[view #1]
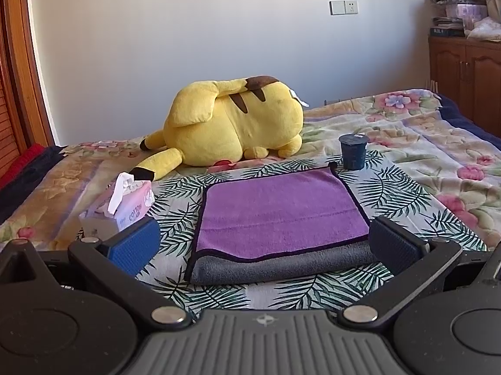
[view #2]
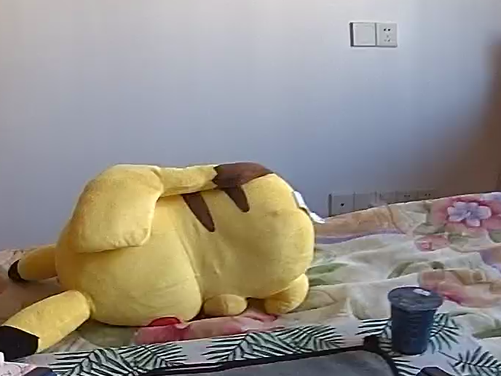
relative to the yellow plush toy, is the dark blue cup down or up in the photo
down

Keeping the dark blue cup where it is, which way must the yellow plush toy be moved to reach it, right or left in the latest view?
right

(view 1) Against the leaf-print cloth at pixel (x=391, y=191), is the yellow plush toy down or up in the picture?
up

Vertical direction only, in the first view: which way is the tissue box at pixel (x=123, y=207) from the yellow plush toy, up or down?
down

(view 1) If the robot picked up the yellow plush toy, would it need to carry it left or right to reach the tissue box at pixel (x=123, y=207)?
left

